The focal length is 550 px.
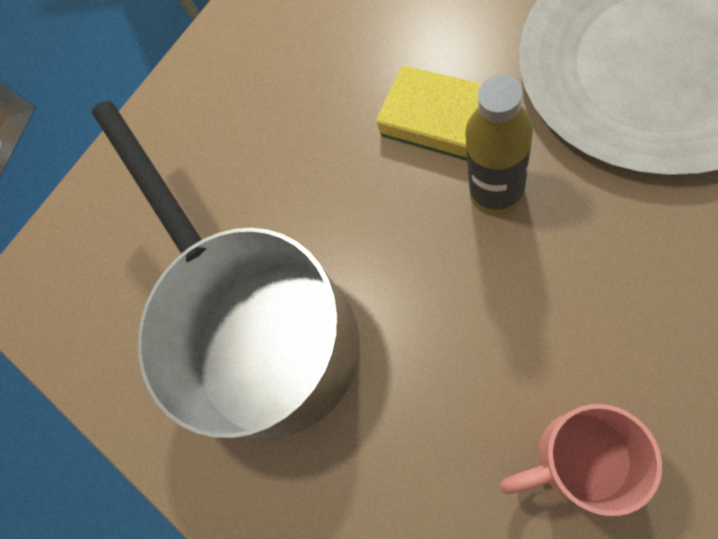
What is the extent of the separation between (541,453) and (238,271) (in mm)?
315

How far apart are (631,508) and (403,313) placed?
0.773 ft

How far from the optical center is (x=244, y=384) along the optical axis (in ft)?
1.717

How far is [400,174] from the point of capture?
1.833 ft

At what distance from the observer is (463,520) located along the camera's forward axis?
0.451 meters

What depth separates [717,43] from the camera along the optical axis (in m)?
0.523

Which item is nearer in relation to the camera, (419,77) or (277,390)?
(277,390)

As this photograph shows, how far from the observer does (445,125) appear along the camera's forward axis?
1.744 ft

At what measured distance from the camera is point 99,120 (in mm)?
507

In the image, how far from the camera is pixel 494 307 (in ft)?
1.633

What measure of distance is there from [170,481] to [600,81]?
0.559 meters

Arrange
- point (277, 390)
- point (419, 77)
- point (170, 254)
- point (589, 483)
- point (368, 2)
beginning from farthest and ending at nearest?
1. point (368, 2)
2. point (170, 254)
3. point (419, 77)
4. point (277, 390)
5. point (589, 483)

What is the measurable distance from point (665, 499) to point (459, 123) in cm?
36.0

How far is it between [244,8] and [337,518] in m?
0.578

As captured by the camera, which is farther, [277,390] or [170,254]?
[170,254]

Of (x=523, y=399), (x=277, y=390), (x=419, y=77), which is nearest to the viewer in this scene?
(x=523, y=399)

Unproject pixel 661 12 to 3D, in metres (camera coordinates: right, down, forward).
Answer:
(0.298, -0.253, 0.545)

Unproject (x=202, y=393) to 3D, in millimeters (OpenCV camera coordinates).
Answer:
(-148, 116, 522)

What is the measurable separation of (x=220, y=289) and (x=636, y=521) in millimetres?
409

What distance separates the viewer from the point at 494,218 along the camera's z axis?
1.716ft

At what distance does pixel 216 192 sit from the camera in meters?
0.601

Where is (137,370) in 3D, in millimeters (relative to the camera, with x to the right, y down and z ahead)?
(-222, 101, 557)
